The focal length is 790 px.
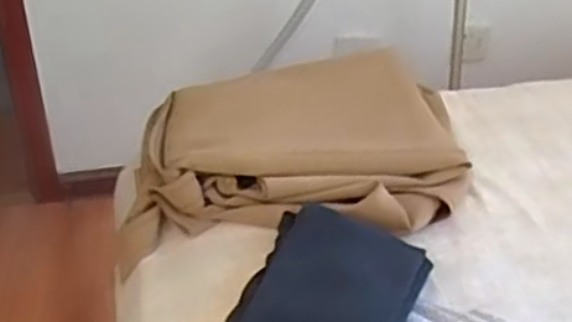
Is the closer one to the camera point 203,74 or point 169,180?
point 169,180

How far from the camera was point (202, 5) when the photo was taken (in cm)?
157.8

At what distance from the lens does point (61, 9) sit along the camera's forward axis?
155.8 centimetres

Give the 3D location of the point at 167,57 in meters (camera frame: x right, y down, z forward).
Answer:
(-0.242, -0.211, 1.616)

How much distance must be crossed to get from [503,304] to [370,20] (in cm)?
88.0

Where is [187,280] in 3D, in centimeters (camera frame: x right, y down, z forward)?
(-10.7, 12.9, 85.6)

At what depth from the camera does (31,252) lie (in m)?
1.594

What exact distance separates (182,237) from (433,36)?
2.934 ft

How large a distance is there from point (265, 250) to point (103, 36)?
2.890ft

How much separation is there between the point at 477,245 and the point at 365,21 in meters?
0.790

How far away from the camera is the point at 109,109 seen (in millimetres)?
1637

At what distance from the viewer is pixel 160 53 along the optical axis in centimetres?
161.3

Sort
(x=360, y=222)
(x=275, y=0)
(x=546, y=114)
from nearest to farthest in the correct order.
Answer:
1. (x=360, y=222)
2. (x=546, y=114)
3. (x=275, y=0)

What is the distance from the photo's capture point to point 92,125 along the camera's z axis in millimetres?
1643

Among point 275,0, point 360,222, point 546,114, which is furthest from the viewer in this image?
point 275,0

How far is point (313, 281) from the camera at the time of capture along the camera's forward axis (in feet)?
2.490

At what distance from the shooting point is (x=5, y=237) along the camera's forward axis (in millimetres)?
1618

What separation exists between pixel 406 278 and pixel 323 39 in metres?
0.903

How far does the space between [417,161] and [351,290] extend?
0.888ft

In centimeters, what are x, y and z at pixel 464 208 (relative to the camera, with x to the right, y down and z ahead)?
(21.7, 5.8, 96.2)

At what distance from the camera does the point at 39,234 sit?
5.302 ft

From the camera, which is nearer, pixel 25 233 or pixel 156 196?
pixel 156 196

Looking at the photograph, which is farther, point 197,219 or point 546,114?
point 546,114
